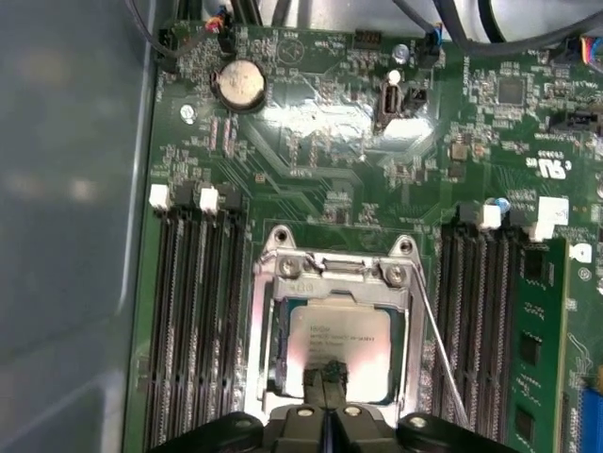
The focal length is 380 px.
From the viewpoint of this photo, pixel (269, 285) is 16.5 cm away.
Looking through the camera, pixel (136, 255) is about 16.5 cm away.
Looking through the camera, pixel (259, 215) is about 16.9 cm away.
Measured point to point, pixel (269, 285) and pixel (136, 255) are 6.1 cm apart.
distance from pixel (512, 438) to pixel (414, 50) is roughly 17.6 cm
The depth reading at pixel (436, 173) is 17.0 cm.
